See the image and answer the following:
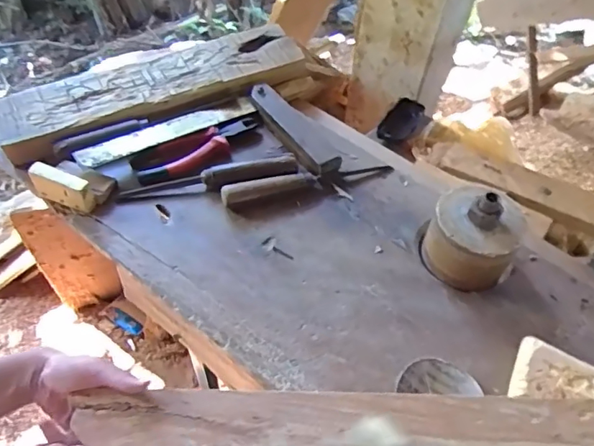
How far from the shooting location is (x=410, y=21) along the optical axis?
2.822ft

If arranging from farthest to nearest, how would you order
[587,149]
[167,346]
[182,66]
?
[587,149] > [167,346] > [182,66]

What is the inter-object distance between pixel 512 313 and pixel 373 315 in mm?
160

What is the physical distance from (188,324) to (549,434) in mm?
380

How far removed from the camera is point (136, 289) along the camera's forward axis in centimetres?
63.6

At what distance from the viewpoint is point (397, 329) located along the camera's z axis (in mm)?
577

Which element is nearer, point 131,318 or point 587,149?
point 131,318

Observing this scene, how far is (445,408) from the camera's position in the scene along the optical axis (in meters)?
0.477

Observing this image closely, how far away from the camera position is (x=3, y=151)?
703 mm

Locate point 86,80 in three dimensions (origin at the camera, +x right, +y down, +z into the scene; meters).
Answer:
(-0.317, -0.215, 0.778)

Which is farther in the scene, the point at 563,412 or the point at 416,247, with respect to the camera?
the point at 416,247

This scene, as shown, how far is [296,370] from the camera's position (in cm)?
54.5

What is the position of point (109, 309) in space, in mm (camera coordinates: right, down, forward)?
(-520, 241, 1431)

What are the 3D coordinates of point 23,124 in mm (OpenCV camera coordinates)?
(-383, -137, 722)

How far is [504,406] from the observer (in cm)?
47.5

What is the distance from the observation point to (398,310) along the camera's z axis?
59.1 centimetres

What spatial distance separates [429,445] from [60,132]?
0.600 metres

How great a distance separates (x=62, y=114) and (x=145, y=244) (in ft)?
0.791

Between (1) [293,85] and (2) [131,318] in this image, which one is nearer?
(1) [293,85]

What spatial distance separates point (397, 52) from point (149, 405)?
72.4 cm

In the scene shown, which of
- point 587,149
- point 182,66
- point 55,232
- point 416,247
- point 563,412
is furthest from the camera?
point 587,149

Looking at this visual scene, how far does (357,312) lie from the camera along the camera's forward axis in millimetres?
589

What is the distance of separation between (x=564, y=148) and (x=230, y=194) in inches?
71.85
